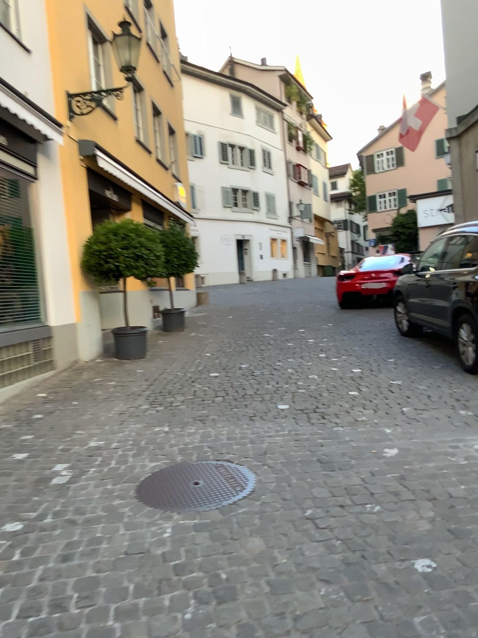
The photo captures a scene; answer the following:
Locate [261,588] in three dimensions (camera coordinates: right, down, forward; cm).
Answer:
(10, 112, 214)

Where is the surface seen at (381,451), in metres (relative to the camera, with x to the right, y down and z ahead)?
(0.98, 0.95, 3.60)

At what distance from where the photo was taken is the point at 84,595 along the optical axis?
2.16 meters

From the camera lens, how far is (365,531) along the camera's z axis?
2.56 metres

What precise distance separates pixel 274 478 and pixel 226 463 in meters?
0.40

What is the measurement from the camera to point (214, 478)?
3256mm

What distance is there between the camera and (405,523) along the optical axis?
2623 millimetres

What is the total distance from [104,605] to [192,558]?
44 centimetres

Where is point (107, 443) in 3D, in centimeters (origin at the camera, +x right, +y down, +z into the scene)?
(-100, 101, 404)

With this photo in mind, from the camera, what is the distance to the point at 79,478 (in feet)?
11.2

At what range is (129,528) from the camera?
8.87 ft

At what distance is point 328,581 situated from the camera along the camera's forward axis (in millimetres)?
2166

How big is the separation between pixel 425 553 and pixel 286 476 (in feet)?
3.44

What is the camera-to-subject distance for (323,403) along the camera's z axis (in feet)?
15.7

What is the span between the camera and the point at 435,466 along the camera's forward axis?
3.33 m
